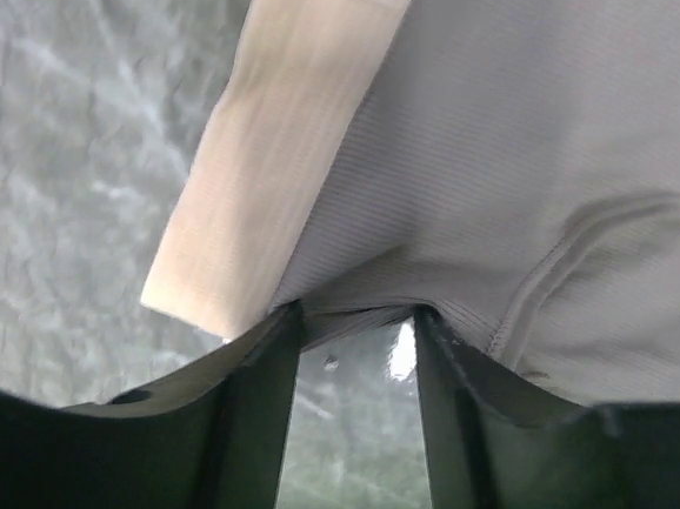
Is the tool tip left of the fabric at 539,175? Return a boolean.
true

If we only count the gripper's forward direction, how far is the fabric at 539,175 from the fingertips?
The fabric at 539,175 is 26 mm ahead.

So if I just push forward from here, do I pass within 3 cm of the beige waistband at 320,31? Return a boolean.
false

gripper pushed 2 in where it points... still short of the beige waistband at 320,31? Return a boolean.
false

